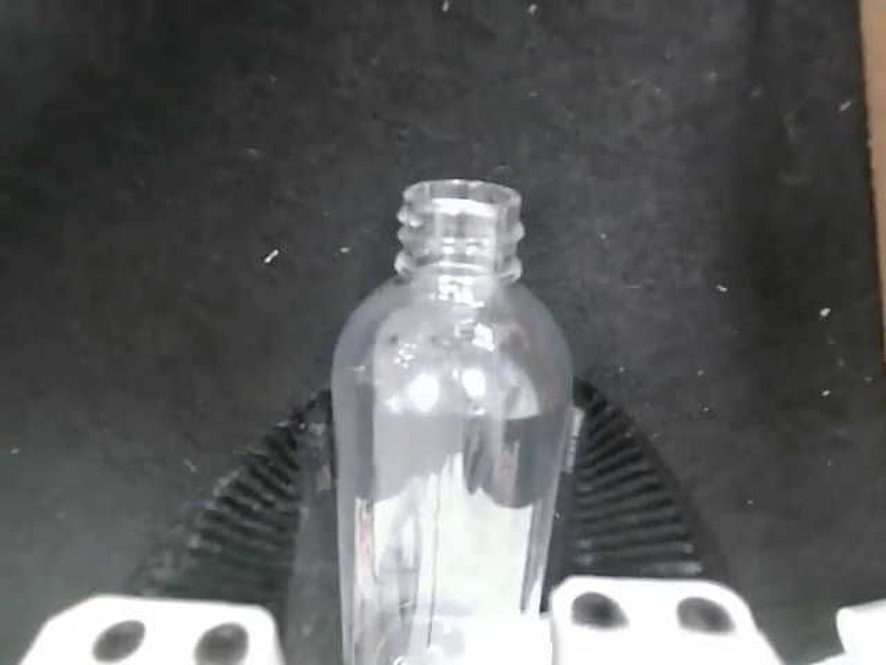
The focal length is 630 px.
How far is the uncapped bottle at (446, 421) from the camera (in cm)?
11.8
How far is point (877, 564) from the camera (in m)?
0.155
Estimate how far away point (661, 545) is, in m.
0.087
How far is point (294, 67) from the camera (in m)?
0.107
